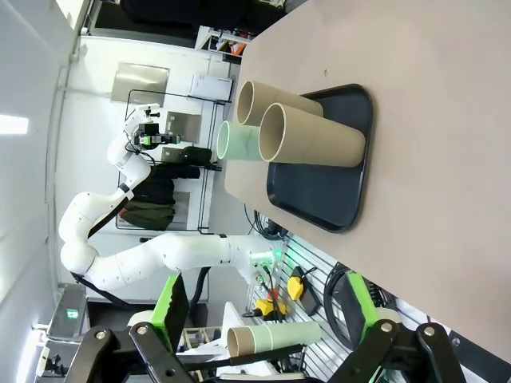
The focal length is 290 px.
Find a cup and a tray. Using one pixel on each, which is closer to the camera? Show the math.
Cup: at (295, 136), depth ≈ 37.8 cm
Tray: at (322, 195), depth ≈ 54.9 cm
Compare the depths: 37.8 < 54.9
Closer to the camera: cup
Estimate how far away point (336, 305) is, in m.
0.686
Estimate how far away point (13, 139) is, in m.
2.307
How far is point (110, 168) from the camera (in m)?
3.859
